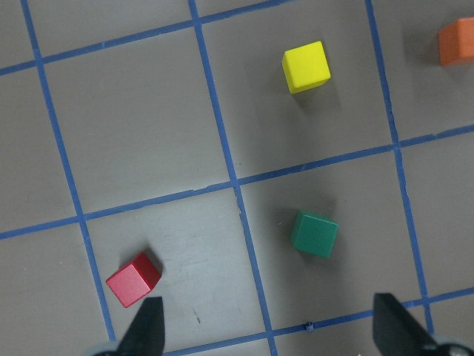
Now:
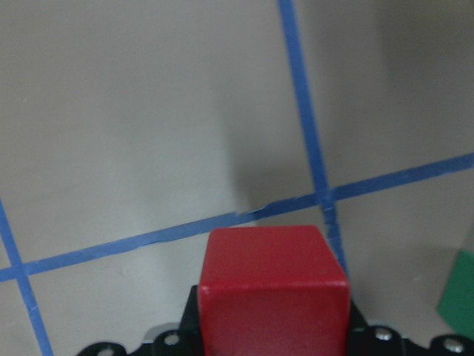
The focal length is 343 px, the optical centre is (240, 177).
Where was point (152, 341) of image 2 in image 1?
on the gripper
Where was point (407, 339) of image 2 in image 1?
on the gripper
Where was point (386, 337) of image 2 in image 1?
on the gripper
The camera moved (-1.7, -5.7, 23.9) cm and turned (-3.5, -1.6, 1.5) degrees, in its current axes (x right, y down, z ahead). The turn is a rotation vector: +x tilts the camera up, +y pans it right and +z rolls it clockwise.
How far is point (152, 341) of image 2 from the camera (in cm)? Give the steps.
Same point in image 1: it moves with the camera, so can't triangulate
Depth by eye ≈ 11.0 cm
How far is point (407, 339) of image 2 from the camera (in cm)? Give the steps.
Same point in image 1: it moves with the camera, so can't triangulate
Depth by eye ≈ 10.3 cm
